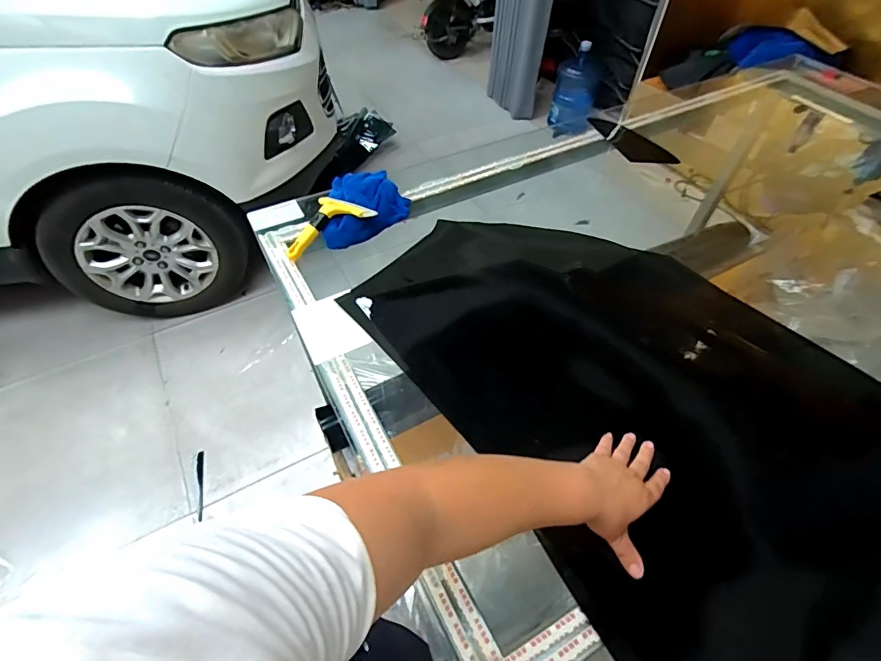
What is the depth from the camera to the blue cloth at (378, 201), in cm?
82.2
